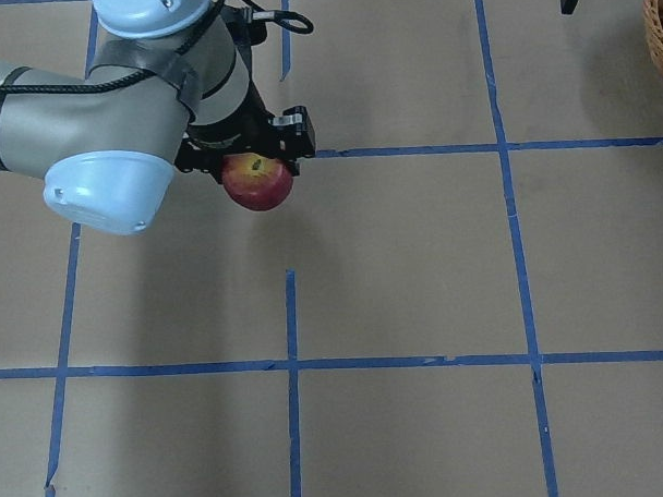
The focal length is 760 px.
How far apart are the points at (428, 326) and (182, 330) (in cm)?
25.7
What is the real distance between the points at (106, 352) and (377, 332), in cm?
28.5
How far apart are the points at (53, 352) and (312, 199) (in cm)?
32.3
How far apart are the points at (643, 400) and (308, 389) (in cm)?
33.1
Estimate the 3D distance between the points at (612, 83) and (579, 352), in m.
0.326
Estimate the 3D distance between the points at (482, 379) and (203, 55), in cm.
45.4
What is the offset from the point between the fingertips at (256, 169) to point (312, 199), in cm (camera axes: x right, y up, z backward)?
6.2, -3.5, -6.1
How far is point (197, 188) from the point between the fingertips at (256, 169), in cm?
10.1
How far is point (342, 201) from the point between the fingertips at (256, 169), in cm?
11.8
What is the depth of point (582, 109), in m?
0.887
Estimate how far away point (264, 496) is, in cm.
73.2
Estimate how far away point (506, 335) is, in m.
0.788
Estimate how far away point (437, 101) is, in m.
0.903
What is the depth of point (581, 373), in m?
0.768
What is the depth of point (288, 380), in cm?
77.6
